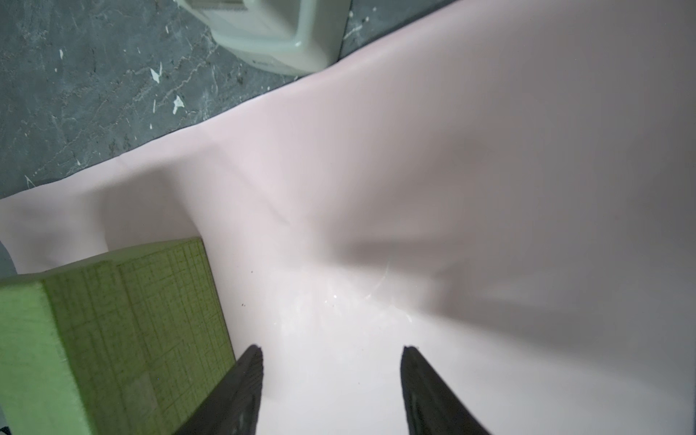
**Question:** Judging by depth only, is the spot at pixel x=559, y=256 nearer to the viewer than the spot at pixel x=312, y=239?
**Answer:** yes

**Question:** depth from camera for the spot at pixel x=471, y=192
Use a full sentence.
**Answer:** Seen from the camera, the spot at pixel x=471, y=192 lies at a depth of 96 millimetres.

**Question:** How much farther from the viewer is the spot at pixel x=363, y=409 than the spot at pixel x=529, y=368? Use a full sentence.
**Answer:** The spot at pixel x=363, y=409 sits deeper in the scene than the spot at pixel x=529, y=368, by 38 millimetres.

**Question:** How far is the spot at pixel x=312, y=239 to the box at x=112, y=331? Use a full sentence.
**Answer:** The Euclidean distance from the spot at pixel x=312, y=239 to the box at x=112, y=331 measures 106 millimetres.

**Question:** Find the depth of the box at x=112, y=331. Use a full sentence.
**Answer:** The distance from the camera to the box at x=112, y=331 is 119 millimetres.

